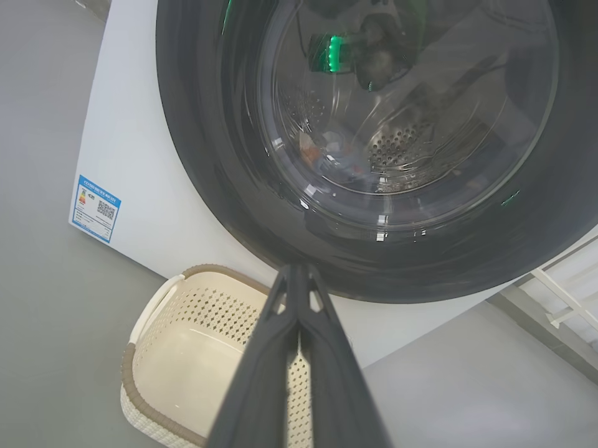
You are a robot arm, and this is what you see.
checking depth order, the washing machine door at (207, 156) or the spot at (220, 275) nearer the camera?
the washing machine door at (207, 156)
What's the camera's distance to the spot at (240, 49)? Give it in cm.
29.6 cm
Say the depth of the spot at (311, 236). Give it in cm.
38.0 cm
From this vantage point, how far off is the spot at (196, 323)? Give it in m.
0.507 m
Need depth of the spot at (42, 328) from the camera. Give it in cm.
39.4 cm
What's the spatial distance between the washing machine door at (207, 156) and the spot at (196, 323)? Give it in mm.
302 mm
